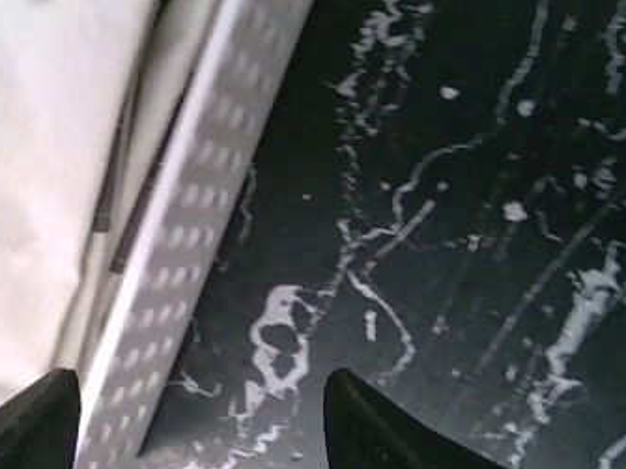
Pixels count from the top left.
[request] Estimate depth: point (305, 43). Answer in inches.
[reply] ~11.4 inches
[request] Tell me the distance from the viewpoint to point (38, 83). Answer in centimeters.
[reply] ~23.9 centimeters
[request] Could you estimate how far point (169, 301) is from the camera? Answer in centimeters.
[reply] ~25.7 centimeters
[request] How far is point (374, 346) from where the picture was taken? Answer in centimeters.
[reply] ~27.9 centimeters
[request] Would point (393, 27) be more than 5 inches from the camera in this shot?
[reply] yep
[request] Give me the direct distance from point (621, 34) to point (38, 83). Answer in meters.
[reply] ~0.196 meters
